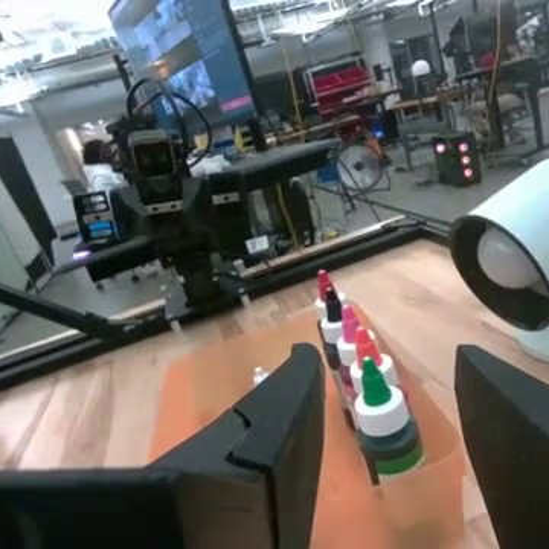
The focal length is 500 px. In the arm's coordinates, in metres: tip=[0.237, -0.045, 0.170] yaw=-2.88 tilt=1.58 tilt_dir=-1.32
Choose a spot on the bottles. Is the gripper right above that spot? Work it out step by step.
Bottles: pixel (377, 409)
Where the gripper would land: below the picture
Offset right in the picture ≈ -0.013 m
Offset up in the picture ≈ 0.123 m
Picture right, in the arm's axes = (cos(yaw), sin(yaw)) = (cos(-2.88), sin(-2.88)) = (-0.966, -0.259)
Picture up, in the arm's axes = (-sin(yaw), cos(yaw)) = (0.259, -0.966)
Move = offset right × picture right + offset up × picture up = -0.013 × (-0.966, -0.259) + 0.123 × (0.259, -0.966) = (0.044, -0.115) m
Target = tip + move = (0.237, -0.045) + (0.044, -0.115) = (0.281, -0.160) m
Distance to move = √(0.044² + (-0.115)²) = 0.123 m
Lined up (within 0.02 m)? 0.123 ≥ 0.02, so no
